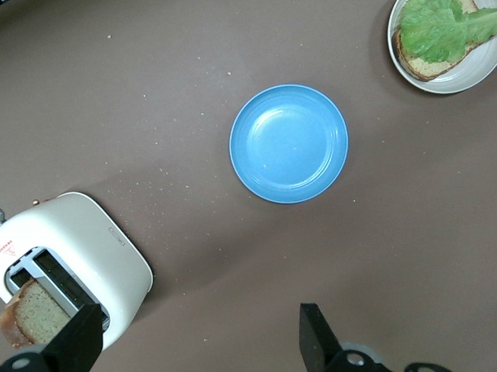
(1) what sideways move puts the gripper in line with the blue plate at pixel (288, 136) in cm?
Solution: 12.0 centimeters to the right
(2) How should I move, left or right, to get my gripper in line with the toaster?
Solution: Left
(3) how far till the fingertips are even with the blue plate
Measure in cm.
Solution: About 41.7 centimeters
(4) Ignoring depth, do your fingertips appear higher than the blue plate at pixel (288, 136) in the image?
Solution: No
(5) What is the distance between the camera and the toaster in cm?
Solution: About 44.4 centimeters
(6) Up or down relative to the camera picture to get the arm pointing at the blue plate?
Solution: Up
